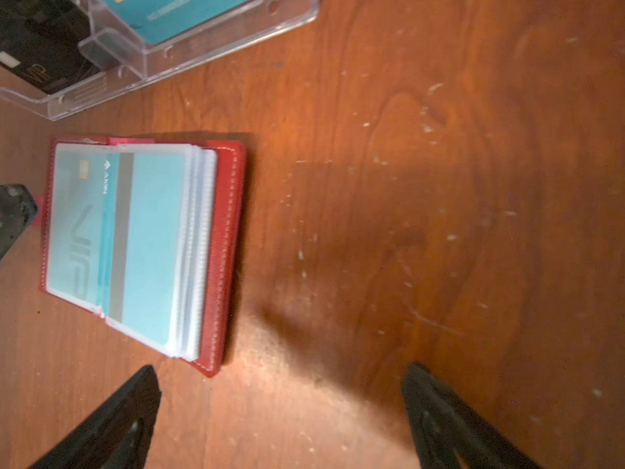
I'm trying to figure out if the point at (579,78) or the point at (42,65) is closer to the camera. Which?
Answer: The point at (579,78)
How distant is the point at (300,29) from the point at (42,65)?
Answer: 15.8 cm
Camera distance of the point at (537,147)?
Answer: 9.1 cm
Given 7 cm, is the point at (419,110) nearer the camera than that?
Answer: No
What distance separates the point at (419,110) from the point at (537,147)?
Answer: 3.6 cm
